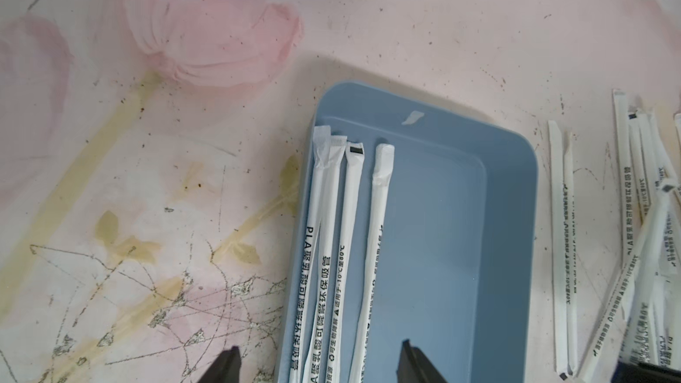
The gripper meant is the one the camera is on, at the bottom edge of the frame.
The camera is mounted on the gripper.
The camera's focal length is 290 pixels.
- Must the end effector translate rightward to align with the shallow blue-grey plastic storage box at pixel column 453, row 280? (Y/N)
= Y
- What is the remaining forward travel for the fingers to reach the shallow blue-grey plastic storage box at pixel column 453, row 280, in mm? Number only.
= 127
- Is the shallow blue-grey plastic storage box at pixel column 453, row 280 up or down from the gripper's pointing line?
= down
